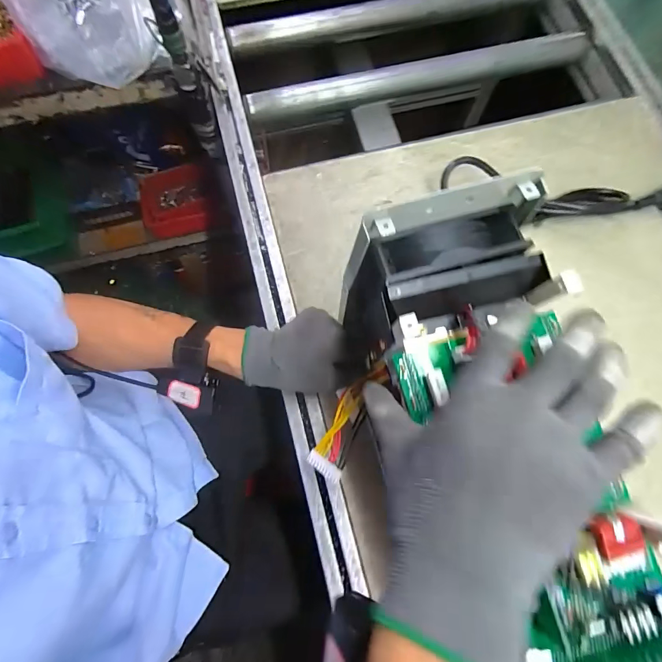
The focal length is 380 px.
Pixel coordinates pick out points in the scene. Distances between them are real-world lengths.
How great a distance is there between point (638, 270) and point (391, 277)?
43.6 centimetres

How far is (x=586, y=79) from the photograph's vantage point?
0.665m

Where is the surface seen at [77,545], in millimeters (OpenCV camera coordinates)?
(-192, 162, 288)

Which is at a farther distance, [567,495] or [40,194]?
[40,194]

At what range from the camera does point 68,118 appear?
83.7 cm

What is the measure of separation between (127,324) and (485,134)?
0.546m

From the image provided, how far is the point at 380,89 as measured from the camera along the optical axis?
63.1 centimetres

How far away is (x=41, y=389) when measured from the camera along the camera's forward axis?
0.291 m

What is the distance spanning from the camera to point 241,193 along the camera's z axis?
541 mm

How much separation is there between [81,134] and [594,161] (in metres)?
1.015

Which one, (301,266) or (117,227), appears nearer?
(301,266)

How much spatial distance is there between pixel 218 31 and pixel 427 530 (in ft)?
2.457

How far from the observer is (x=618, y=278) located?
506mm

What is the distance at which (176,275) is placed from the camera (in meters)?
1.090

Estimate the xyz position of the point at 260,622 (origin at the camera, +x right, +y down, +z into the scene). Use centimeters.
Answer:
(-10.3, 42.2, 55.3)

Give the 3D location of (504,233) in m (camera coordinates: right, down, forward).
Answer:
(0.132, -0.075, 0.290)

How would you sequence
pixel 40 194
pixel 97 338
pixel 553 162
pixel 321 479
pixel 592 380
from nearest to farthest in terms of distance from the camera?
pixel 592 380 → pixel 97 338 → pixel 321 479 → pixel 553 162 → pixel 40 194

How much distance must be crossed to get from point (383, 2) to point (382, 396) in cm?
74.5

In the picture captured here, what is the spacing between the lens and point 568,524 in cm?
17.3

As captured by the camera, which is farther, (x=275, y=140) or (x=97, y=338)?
(x=275, y=140)

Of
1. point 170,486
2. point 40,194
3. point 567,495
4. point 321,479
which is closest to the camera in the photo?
point 567,495

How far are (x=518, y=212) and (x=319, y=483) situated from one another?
0.339 meters

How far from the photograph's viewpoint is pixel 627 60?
64.2 cm
